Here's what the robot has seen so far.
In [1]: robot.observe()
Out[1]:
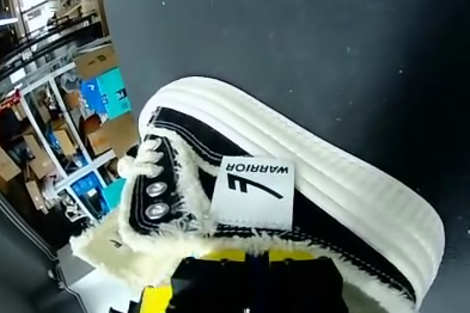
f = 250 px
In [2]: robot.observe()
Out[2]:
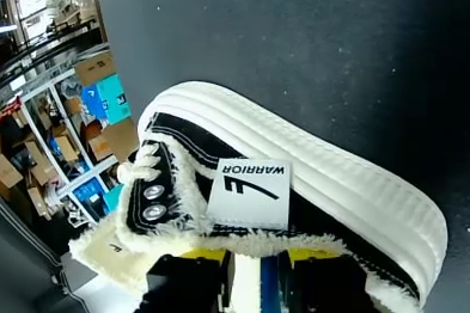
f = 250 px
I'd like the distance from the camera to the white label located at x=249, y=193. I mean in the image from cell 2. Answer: around 10.6 cm
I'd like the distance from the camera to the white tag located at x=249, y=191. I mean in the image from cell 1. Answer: around 10.8 cm
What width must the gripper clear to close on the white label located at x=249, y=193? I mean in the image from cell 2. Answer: around 3.4 cm
